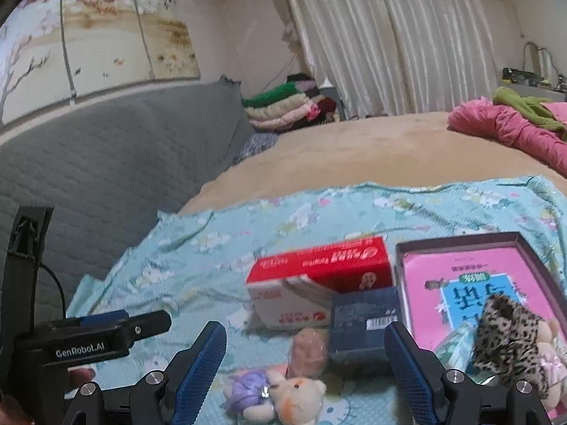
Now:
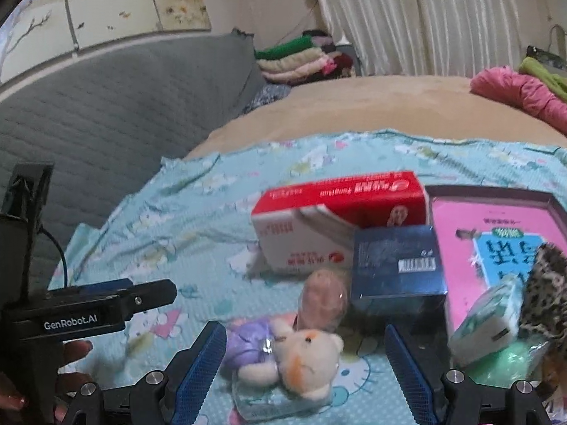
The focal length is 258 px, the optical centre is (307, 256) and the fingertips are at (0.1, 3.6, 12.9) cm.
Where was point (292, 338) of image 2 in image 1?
[284, 385]
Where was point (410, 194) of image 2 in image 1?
[377, 261]
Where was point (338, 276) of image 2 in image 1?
[318, 334]
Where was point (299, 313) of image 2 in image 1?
[289, 365]
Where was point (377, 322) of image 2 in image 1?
[354, 367]
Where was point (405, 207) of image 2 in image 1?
[373, 272]
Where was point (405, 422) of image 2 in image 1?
out of view
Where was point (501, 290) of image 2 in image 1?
[452, 338]
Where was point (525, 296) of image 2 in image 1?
[476, 340]
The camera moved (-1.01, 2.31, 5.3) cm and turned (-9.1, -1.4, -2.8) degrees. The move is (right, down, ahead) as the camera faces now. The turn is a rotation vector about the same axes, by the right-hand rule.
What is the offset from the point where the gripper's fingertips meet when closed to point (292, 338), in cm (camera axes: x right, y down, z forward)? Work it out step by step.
Same point in image 1: (284, 385)
Lens distortion: too large to triangulate
Depth by eye ≈ 18.0 cm
Right of the camera ≈ -1.1 cm
Down from the camera ≈ 5.9 cm
Offset = (right, down, depth) - fingertips = (-1.1, 5.9, 18.0) - (0.1, 3.6, 12.9) = (-1.2, 2.3, 5.1) cm
Between the fingers? no
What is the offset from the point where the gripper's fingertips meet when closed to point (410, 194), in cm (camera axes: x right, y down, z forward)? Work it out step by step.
Same point in image 1: (377, 261)
Lens distortion: too large to triangulate
Depth by eye ≈ 21.8 cm
Right of the camera ≈ 9.4 cm
Down from the camera ≈ -5.7 cm
Offset = (right, down, depth) - fingertips = (9.4, -5.7, 21.8) - (0.1, 3.6, 12.9) = (9.3, -9.3, 8.9) cm
Between the fingers? no
